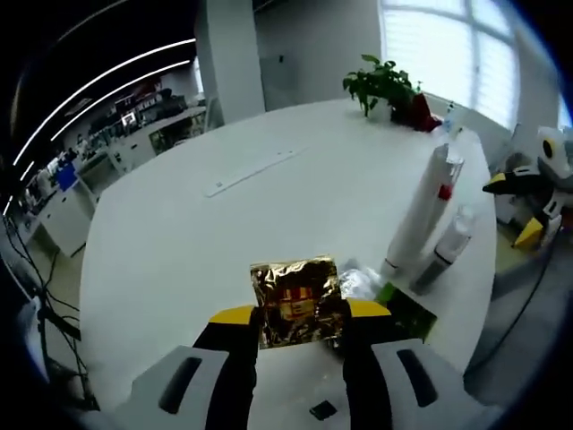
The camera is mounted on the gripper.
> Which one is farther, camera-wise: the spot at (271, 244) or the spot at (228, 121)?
The spot at (228, 121)
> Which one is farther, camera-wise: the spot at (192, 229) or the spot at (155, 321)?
The spot at (192, 229)
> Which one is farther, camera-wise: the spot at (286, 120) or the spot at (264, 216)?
The spot at (286, 120)
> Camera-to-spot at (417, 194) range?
13.9cm
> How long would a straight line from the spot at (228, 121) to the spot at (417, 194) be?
285.6cm
